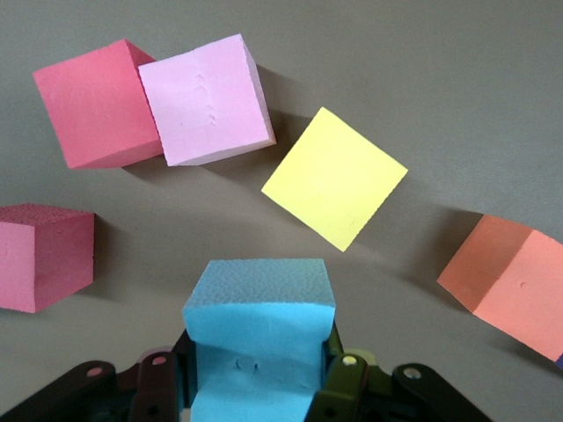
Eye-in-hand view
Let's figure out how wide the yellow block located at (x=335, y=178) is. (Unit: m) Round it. 0.06
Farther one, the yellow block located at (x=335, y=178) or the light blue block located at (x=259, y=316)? yellow block
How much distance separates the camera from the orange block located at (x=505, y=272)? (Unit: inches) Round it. 8
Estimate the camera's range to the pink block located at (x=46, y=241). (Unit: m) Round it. 0.23
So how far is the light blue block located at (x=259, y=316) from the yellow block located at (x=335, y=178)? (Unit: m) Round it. 0.10
